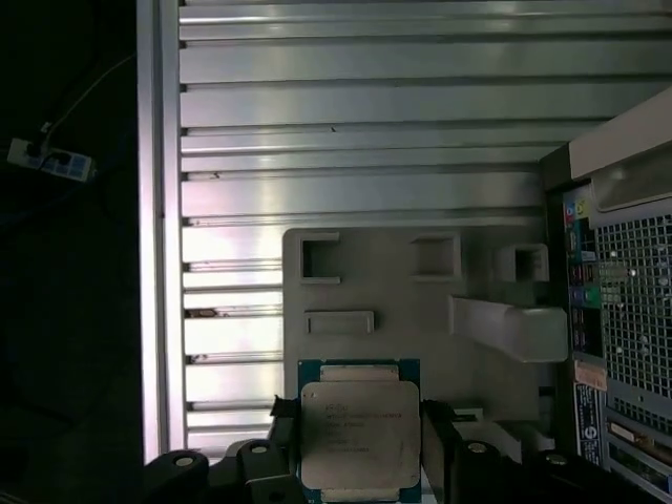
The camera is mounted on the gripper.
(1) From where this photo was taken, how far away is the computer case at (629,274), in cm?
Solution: About 27.7 centimetres.
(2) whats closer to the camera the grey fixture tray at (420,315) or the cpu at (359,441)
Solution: The cpu.
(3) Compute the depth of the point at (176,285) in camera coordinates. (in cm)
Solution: About 35.8 centimetres.
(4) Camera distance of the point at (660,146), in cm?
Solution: About 23.1 centimetres.
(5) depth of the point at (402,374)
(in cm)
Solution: About 15.6 centimetres.
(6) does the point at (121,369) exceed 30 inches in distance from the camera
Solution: Yes.
